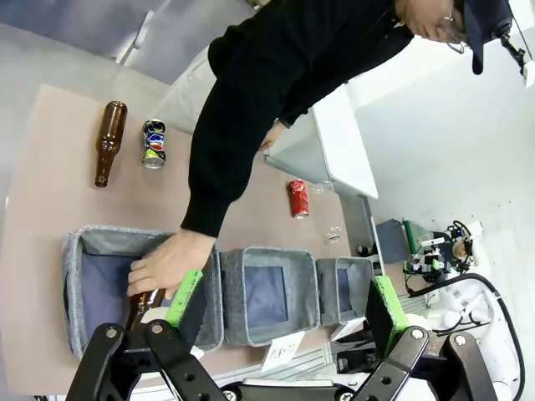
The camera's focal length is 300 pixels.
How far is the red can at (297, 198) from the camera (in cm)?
99.2
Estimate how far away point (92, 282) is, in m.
0.465
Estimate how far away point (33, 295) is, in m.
0.378
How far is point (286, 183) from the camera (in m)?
1.003
